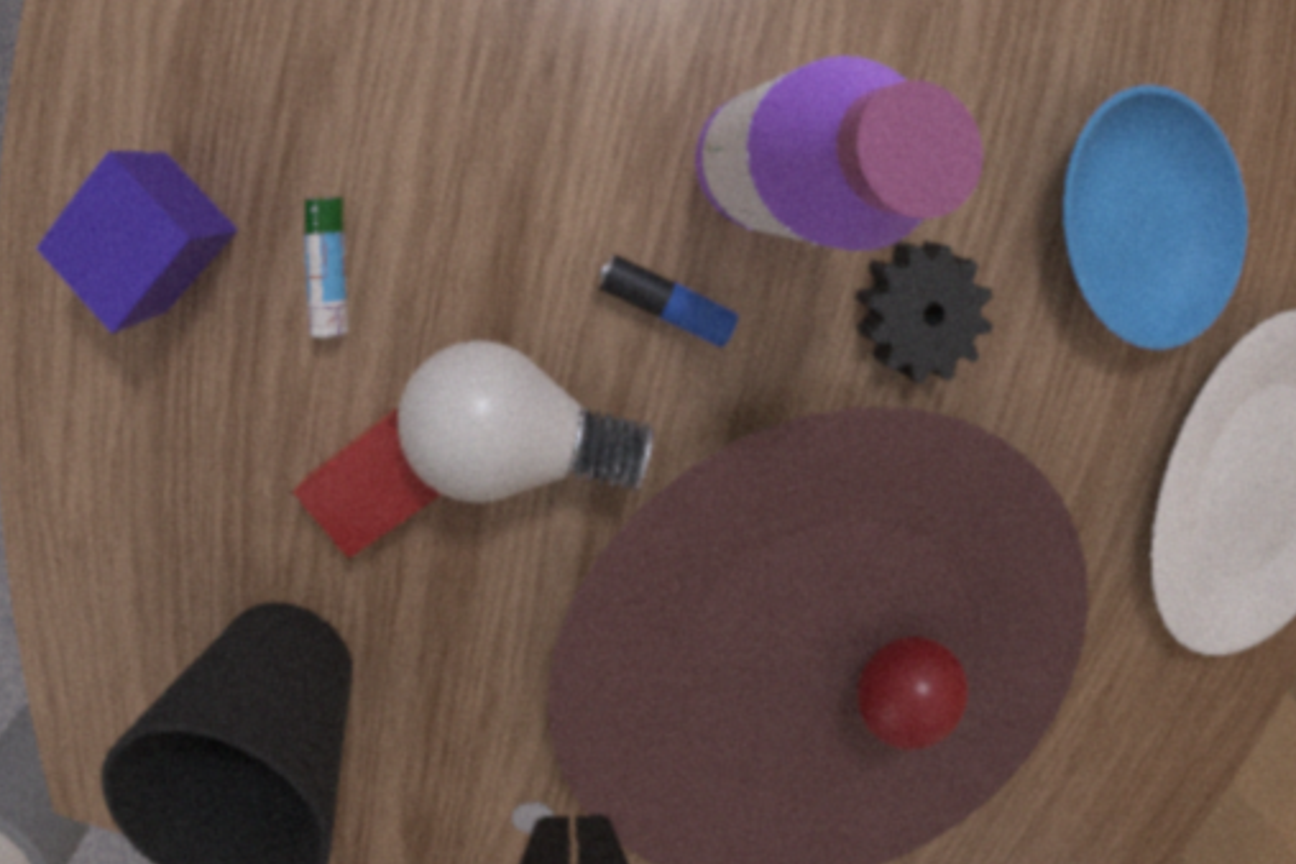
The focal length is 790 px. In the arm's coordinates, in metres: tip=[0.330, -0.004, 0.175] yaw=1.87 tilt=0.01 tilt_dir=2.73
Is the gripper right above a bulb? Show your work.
Bulb: at (509, 428)
Where the gripper would land: (560, 464)
Offset right in the image ≈ -0.016 m
Offset up in the image ≈ 0.031 m
Image right, in the arm's axes = (cos(yaw), sin(yaw)) = (cos(1.87), sin(1.87)) = (-0.295, 0.956)
Image up, in the arm's axes = (-sin(yaw), cos(yaw)) = (-0.956, -0.295)
Move = offset right × image right + offset up × image up = -0.016 × (-0.295, 0.956) + 0.031 × (-0.956, -0.295) = (-0.025, -0.024) m
Target = tip + move = (0.330, -0.004) + (-0.025, -0.024) = (0.305, -0.028) m
Distance to move = √((-0.025)² + (-0.024)²) = 0.035 m
Lined up (within 0.02 m)? 0.035 ≥ 0.02, so no
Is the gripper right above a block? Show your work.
Block: at (364, 489)
Where the gripper would land: (560, 464)
Offset right in the image ≈ -0.073 m
Offset up in the image ≈ 0.001 m
Image right, in the arm's axes = (cos(yaw), sin(yaw)) = (cos(1.87), sin(1.87)) = (-0.295, 0.956)
Image up, in the arm's axes = (-sin(yaw), cos(yaw)) = (-0.956, -0.295)
Move = offset right × image right + offset up × image up = -0.073 × (-0.295, 0.956) + 0.001 × (-0.956, -0.295) = (0.021, -0.070) m
Target = tip + move = (0.330, -0.004) + (0.021, -0.070) = (0.351, -0.074) m
Distance to move = √(0.021² + (-0.070)²) = 0.073 m
Lined up (within 0.02 m)? 0.073 ≥ 0.02, so no
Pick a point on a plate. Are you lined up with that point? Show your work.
Plate: at (783, 632)
Where the gripper would land: (560, 464)
Offset right in the image ≈ 0.095 m
Offset up in the image ≈ -0.078 m
Image right, in the arm's axes = (cos(yaw), sin(yaw)) = (cos(1.87), sin(1.87)) = (-0.295, 0.956)
Image up, in the arm's axes = (-sin(yaw), cos(yaw)) = (-0.956, -0.295)
Move = offset right × image right + offset up × image up = 0.095 × (-0.295, 0.956) + (-0.078) × (-0.956, -0.295) = (0.047, 0.114) m
Target = tip + move = (0.330, -0.004) + (0.047, 0.114) = (0.377, 0.110) m
Distance to move = √(0.047² + 0.114²) = 0.123 m
Lined up (within 0.02 m)? 0.123 ≥ 0.02, so no
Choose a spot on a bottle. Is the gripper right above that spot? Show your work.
Bottle: at (839, 154)
Where the gripper would land: (560, 464)
Offset right in the image ≈ 0.062 m
Offset up in the image ≈ 0.114 m
Image right, in the arm's axes = (cos(yaw), sin(yaw)) = (cos(1.87), sin(1.87)) = (-0.295, 0.956)
Image up, in the arm's axes = (-sin(yaw), cos(yaw)) = (-0.956, -0.295)
Move = offset right × image right + offset up × image up = 0.062 × (-0.295, 0.956) + 0.114 × (-0.956, -0.295) = (-0.127, 0.026) m
Target = tip + move = (0.330, -0.004) + (-0.127, 0.026) = (0.203, 0.022) m
Distance to move = √((-0.127)² + 0.026²) = 0.130 m
Lined up (within 0.02 m)? 0.130 ≥ 0.02, so no
